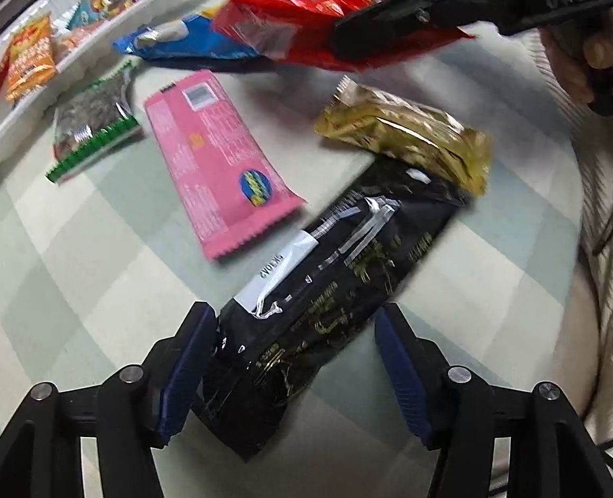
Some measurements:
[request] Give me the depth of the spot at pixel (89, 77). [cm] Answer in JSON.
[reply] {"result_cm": 19.5}
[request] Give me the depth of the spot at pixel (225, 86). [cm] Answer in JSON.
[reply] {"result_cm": 18.4}
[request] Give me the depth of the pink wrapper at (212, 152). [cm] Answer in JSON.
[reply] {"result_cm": 15.6}
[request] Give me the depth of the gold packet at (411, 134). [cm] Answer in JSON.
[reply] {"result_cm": 15.3}
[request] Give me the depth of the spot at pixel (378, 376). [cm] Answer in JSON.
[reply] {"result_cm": 13.5}
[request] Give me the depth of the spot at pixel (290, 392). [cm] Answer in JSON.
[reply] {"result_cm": 12.4}
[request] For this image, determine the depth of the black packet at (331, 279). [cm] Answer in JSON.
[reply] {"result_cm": 13.0}
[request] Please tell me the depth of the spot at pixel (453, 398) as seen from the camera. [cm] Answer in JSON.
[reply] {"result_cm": 7.0}
